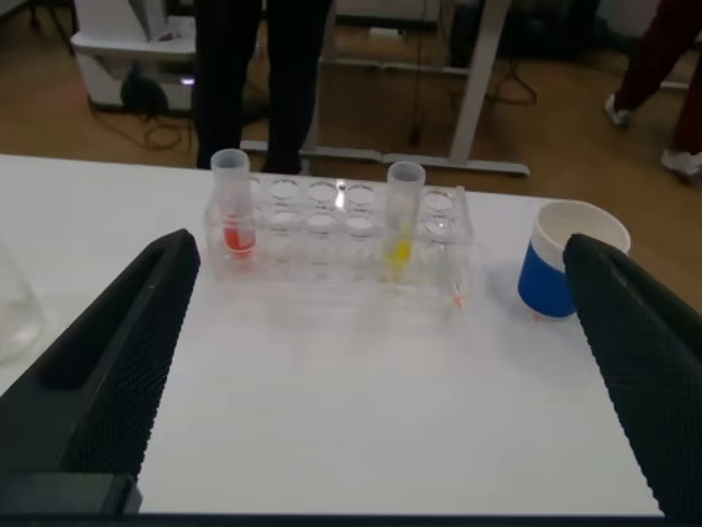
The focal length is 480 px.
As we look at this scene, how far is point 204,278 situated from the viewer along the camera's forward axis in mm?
463

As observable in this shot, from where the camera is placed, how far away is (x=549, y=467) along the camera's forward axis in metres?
0.35

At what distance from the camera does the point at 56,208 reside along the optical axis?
52.5cm

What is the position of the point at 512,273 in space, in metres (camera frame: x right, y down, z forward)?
(0.167, 0.010, 0.492)

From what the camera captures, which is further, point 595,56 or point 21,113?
point 595,56

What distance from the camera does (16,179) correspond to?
55.9cm

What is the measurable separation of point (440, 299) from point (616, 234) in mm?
161

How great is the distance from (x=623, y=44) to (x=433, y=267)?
113.87 inches

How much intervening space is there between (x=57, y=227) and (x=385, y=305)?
14.19 inches

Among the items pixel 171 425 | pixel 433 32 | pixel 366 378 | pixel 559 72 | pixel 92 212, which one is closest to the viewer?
pixel 171 425

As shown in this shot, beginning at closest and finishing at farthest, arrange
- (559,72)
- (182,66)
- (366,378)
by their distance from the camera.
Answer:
1. (366,378)
2. (182,66)
3. (559,72)

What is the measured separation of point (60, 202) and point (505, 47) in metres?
2.94

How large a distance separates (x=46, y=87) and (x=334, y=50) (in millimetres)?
1521

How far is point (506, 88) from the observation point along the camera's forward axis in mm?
2533

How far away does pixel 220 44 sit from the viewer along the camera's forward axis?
51.10 inches

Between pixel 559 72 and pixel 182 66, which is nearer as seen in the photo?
pixel 182 66

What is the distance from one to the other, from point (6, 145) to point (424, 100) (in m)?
1.85

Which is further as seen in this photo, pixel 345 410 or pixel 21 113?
pixel 21 113

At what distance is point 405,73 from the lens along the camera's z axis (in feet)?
8.48

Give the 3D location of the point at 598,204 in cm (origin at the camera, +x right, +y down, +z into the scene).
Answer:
(95.7, -22.8, 183.5)

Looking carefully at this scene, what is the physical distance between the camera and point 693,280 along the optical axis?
1554mm

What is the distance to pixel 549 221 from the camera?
419mm

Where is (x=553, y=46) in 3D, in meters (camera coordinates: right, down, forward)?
(1.205, -1.291, 2.831)
